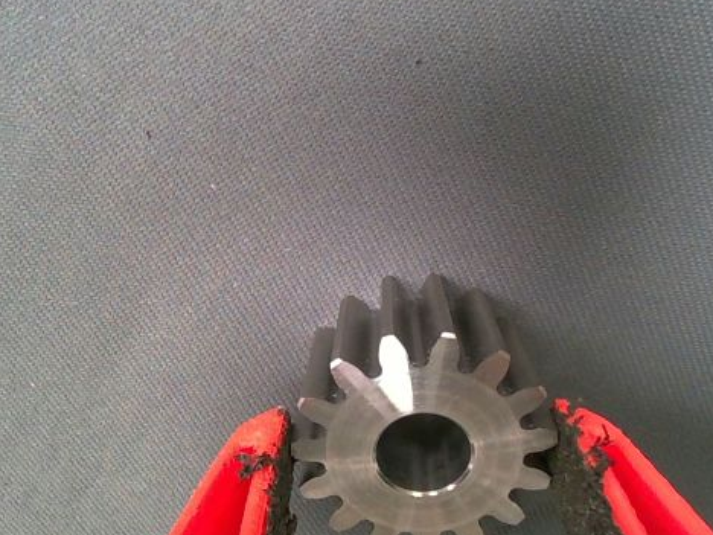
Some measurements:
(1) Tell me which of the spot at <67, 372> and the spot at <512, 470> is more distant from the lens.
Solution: The spot at <67, 372>, by depth.
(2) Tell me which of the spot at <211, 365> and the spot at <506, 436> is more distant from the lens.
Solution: The spot at <211, 365>, by depth.
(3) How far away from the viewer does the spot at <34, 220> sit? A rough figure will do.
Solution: Looks like 104 millimetres.
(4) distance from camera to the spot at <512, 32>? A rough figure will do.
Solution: That's 92 millimetres.
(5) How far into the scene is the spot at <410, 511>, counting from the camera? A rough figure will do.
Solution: Approximately 90 millimetres.
